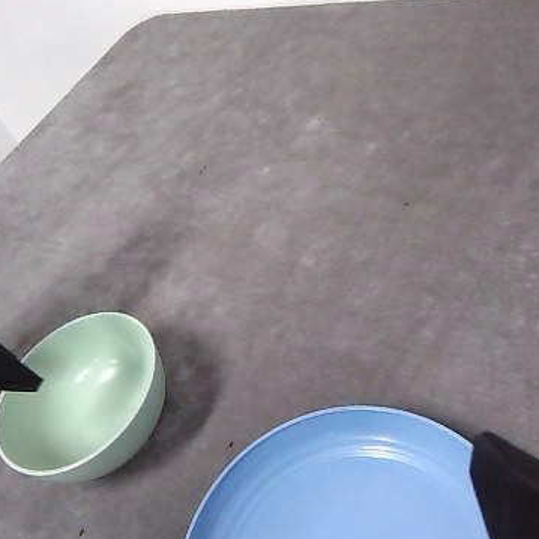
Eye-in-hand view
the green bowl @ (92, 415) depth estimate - 53.7 cm
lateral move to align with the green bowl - left: 10.3 cm
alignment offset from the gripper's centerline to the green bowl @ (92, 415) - left: 10.3 cm, then down: 21.2 cm
